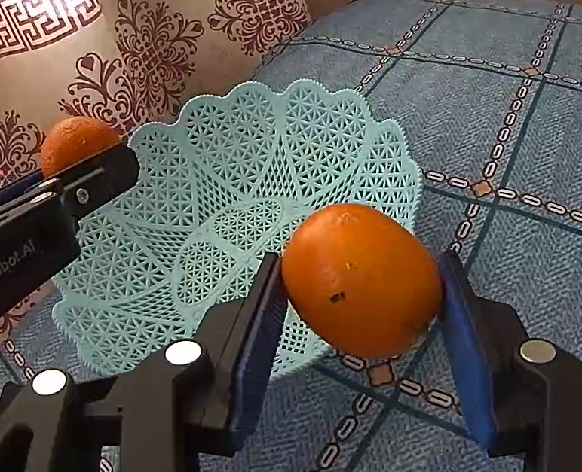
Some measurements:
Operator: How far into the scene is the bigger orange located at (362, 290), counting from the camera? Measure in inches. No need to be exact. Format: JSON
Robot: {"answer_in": 4}
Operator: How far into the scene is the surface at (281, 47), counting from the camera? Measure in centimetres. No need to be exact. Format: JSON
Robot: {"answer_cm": 44}
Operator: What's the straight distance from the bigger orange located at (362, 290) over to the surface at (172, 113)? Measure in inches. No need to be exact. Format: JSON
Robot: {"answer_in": 18}
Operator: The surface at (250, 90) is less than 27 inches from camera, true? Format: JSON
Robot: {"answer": true}
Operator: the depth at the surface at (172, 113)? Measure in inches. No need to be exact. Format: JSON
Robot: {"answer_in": 20}
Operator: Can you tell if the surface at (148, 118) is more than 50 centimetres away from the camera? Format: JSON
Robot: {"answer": false}
